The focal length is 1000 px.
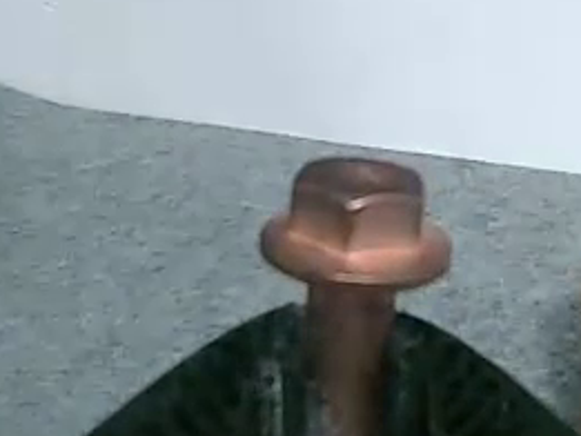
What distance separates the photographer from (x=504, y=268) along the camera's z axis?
1.535 ft

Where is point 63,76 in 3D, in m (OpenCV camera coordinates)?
(-0.162, -0.102, 0.737)

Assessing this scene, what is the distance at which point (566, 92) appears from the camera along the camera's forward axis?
0.527m

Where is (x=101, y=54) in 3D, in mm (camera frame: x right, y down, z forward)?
(-129, -113, 704)

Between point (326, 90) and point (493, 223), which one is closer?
point (493, 223)

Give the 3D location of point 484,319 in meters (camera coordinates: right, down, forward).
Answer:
(0.085, 0.045, 0.437)

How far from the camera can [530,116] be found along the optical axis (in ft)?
1.798

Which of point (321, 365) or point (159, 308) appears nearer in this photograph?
point (321, 365)

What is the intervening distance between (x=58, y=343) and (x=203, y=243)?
0.091m

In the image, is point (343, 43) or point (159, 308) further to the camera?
point (343, 43)

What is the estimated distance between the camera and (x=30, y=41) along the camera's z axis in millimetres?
735

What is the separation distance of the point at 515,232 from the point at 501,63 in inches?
4.12

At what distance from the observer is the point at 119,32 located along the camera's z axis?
0.683m

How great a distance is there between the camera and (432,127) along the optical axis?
1.926 feet

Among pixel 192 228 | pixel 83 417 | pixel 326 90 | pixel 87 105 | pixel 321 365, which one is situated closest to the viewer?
pixel 321 365

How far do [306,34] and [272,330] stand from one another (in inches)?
19.67

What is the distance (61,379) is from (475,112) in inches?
10.48

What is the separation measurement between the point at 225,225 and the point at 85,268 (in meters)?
0.073

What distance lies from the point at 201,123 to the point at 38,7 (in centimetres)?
14.2

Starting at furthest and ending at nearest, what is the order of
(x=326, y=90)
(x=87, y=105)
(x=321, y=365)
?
(x=87, y=105) → (x=326, y=90) → (x=321, y=365)

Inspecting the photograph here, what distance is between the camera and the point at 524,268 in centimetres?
46.5

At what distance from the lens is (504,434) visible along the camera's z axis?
4.03 inches

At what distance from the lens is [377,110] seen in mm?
602
